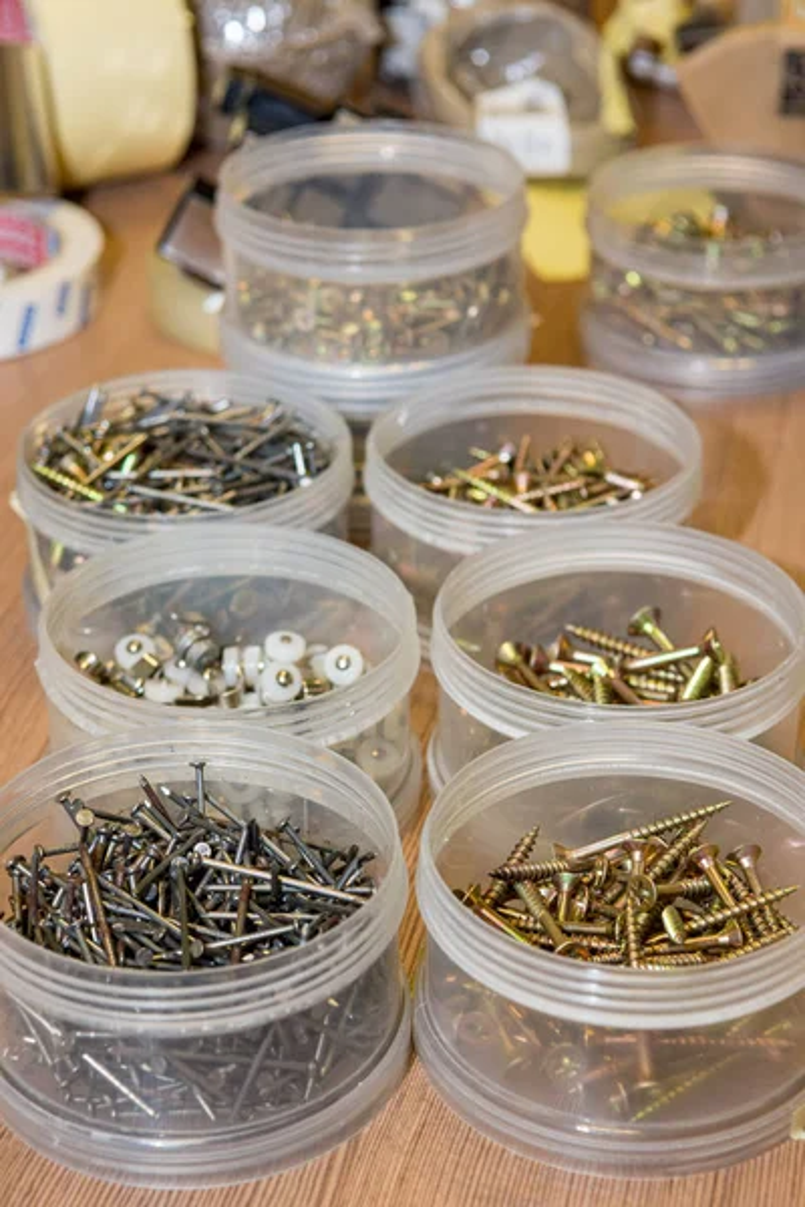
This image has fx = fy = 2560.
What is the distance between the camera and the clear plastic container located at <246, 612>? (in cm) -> 72.3 centimeters.
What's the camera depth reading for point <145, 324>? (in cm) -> 92.9 centimeters.
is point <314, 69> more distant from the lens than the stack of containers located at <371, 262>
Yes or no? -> Yes.
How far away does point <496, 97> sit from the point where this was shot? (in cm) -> 101.2 centimeters.
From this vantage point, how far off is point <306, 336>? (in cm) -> 80.7 centimeters.
